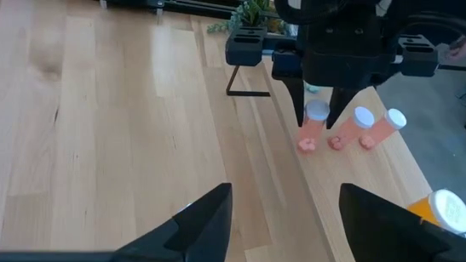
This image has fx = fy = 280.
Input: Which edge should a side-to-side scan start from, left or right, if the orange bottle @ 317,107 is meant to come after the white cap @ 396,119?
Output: right
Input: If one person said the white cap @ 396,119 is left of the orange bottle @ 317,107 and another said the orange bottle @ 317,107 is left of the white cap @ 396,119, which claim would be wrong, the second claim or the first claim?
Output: the first claim
